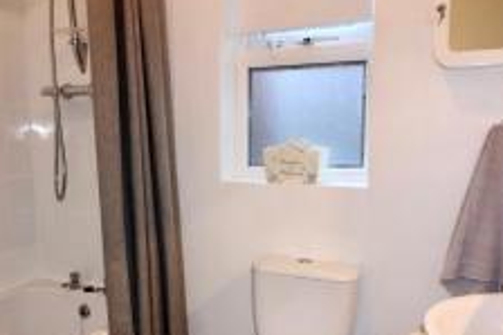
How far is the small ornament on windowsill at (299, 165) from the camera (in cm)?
188.1
